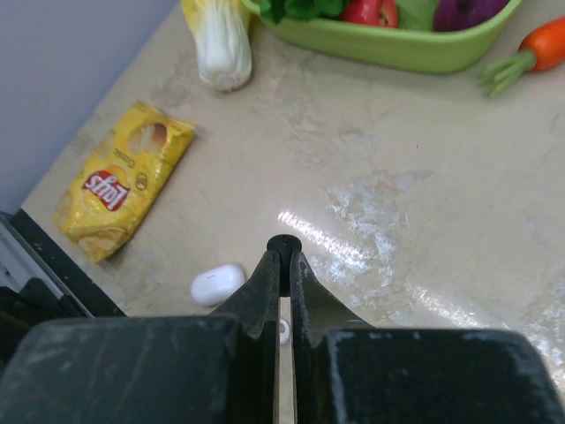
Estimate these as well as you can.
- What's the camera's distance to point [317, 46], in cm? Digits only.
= 47.0
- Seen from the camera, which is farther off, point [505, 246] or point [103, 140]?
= point [103, 140]
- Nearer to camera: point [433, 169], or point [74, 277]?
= point [433, 169]
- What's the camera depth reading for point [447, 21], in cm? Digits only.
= 38.0
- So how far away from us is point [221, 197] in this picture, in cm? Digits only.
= 46.1
